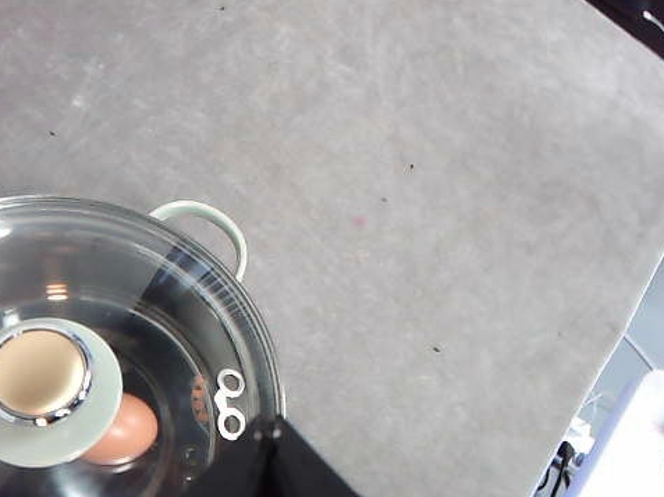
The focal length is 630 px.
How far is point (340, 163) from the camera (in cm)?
59.0
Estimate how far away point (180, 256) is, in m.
0.36
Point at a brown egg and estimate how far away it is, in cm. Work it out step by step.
Pixel: (132, 433)
Edge pixels: (107, 463), (147, 404)
Size in pixels = sqrt((147 - 107)**2 + (463 - 404)**2) = 71 px
Real size ~ 3.9 cm
Distance from the camera = focal length * real size / size in pixels = 630 * 3.9 / 71 = 34.6 cm
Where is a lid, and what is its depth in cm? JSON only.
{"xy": [24, 332], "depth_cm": 27.7}
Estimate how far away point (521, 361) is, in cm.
55.2
